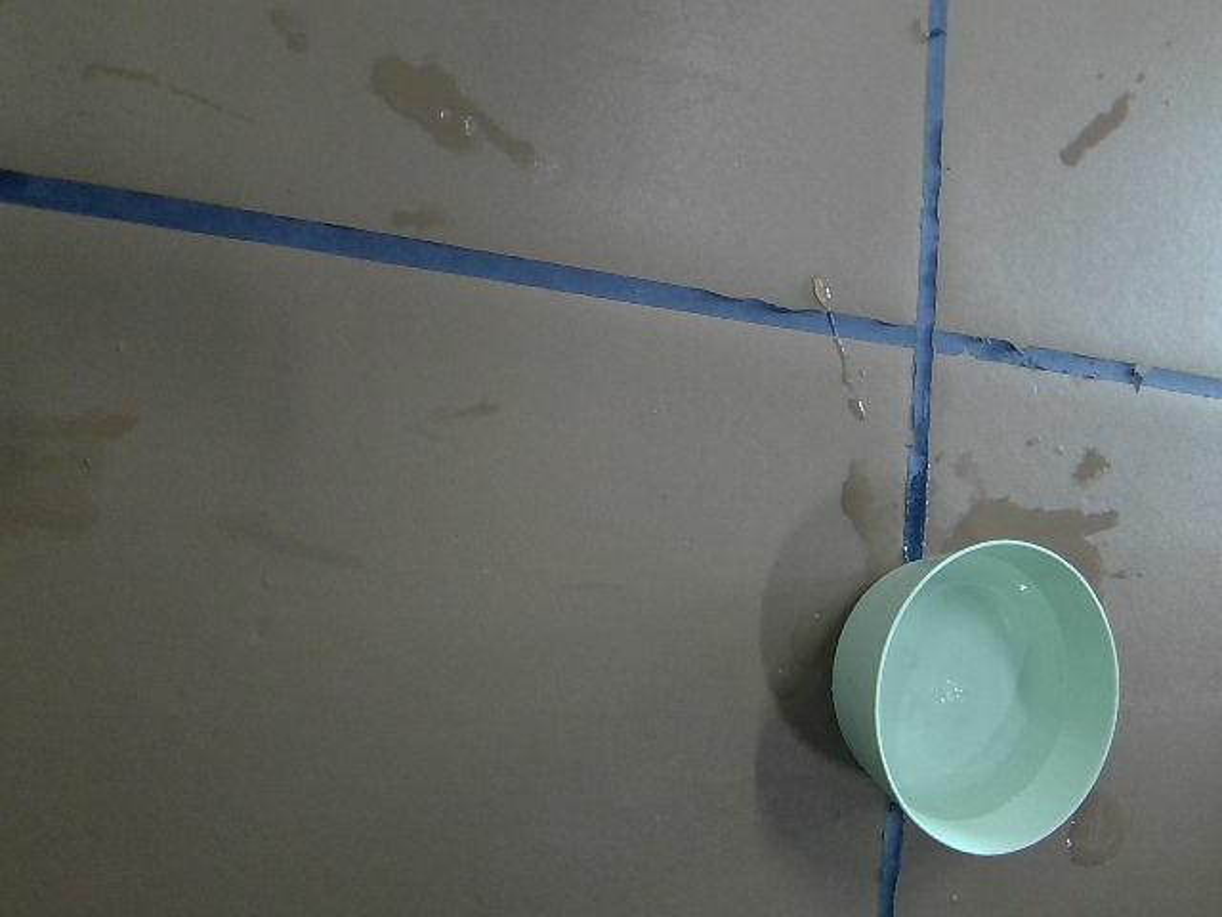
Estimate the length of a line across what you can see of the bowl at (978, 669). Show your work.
Physical size ≈ 11.8 cm
Edge pixels: (846, 738), (1117, 664)
Size in pixels = √((1117 − 846)² + (738 − 664)²) = 281 px
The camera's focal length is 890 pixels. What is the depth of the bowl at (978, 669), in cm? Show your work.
Distance = focal length × physical size / size in pixels = 890 × 11.8 / 281 = 37.4 cm
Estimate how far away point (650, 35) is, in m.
0.343
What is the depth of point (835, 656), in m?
0.365
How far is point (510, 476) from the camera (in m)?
0.320
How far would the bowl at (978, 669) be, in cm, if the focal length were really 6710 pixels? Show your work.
Distance = focal length × physical size / size in pixels = 6710 × 11.8 / 281 = 281.8 cm
